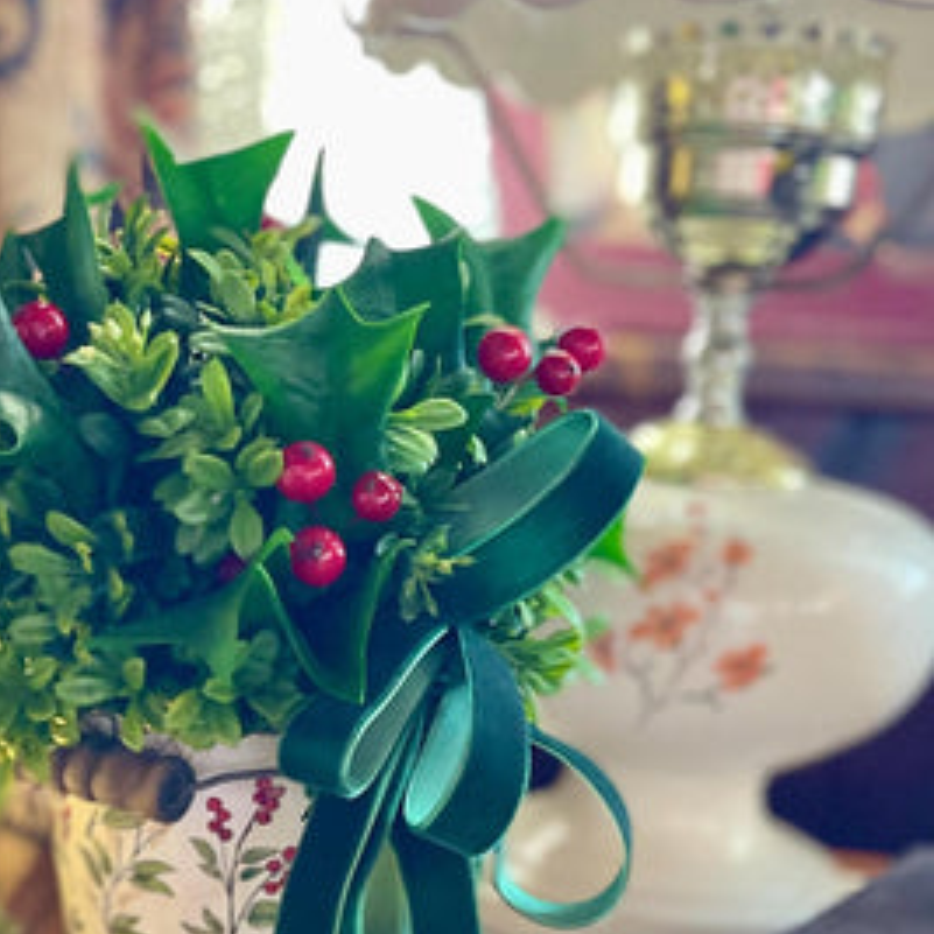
**So how far away from us is the floral arrangement at x=274, y=603 in this picture? In cm, please.**
60.0 cm.

**Tell me the width of the holly leaf at x=327, y=376 in the real world. In cm, please.**
4.5 cm.

